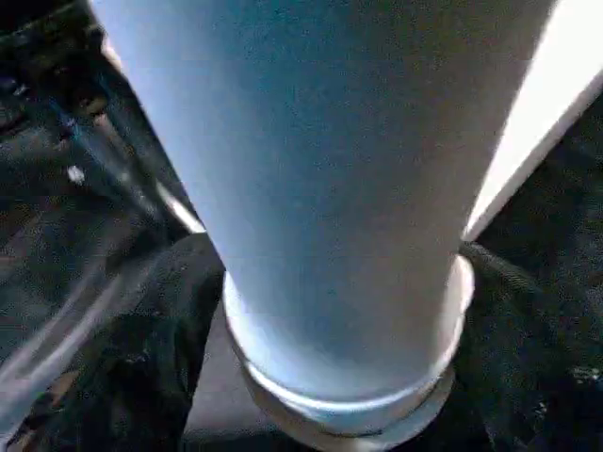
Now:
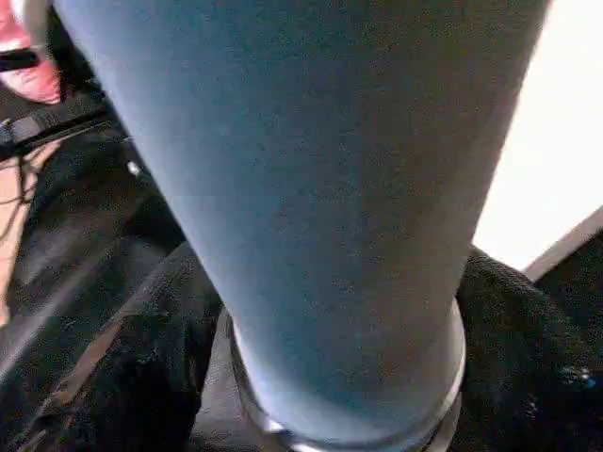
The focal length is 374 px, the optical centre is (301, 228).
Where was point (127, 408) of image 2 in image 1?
on the gripper
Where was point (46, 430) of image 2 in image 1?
on the gripper
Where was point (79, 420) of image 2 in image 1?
on the gripper
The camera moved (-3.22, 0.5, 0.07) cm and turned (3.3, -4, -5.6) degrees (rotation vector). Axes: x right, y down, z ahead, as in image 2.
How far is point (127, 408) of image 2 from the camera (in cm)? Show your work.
Match in image 1: it moves with the camera, so can't triangulate
Depth by eye ≈ 6.1 cm
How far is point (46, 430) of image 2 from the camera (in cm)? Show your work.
Match in image 1: it moves with the camera, so can't triangulate
Depth by eye ≈ 5.3 cm
